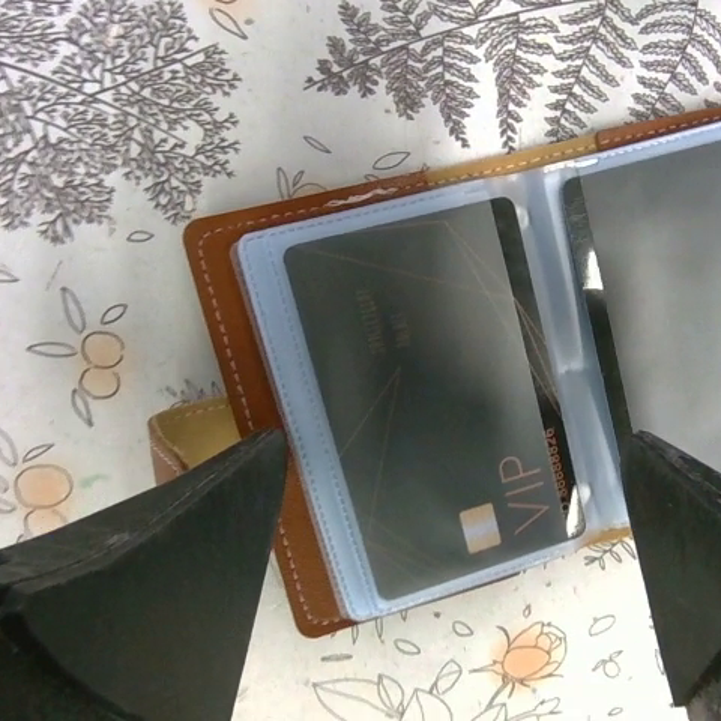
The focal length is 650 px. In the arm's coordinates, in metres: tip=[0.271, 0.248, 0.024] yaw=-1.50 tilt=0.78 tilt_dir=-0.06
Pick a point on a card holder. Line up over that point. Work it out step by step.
Card holder: at (550, 299)
Spot straight below the gripper: (450, 442)
Gap right in the picture: about 0.024 m
Gap up in the picture: about 0.033 m
Picture right, in the arm's axes = (cos(yaw), sin(yaw)) = (cos(-1.50), sin(-1.50)) = (0.071, -0.997)
Picture up, in the arm's axes = (-sin(yaw), cos(yaw)) = (0.997, 0.071)
Move = gap right * picture right + gap up * picture up = 0.024 * (0.071, -0.997) + 0.033 * (0.997, 0.071) = (0.035, -0.022) m
Goal = tip + move = (0.271, 0.248) + (0.035, -0.022) = (0.306, 0.226) m
Length of the move = sqrt(0.035^2 + (-0.022)^2) = 0.041 m
Lined up before moving (within 0.02 m)? 0.041 >= 0.02, so no
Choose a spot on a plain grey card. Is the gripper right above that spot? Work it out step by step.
Plain grey card: at (682, 218)
Spot straight below the gripper: (450, 442)
Gap right in the picture: about 0.056 m
Gap up in the picture: about 0.053 m
Picture right, in the arm's axes = (cos(yaw), sin(yaw)) = (cos(-1.50), sin(-1.50)) = (0.071, -0.997)
Picture up, in the arm's axes = (-sin(yaw), cos(yaw)) = (0.997, 0.071)
Move = gap right * picture right + gap up * picture up = 0.056 * (0.071, -0.997) + 0.053 * (0.997, 0.071) = (0.057, -0.052) m
Goal = tip + move = (0.271, 0.248) + (0.057, -0.052) = (0.328, 0.196) m
Length of the move = sqrt(0.057^2 + (-0.052)^2) = 0.077 m
Lined up (within 0.02 m)? 0.077 >= 0.02, so no
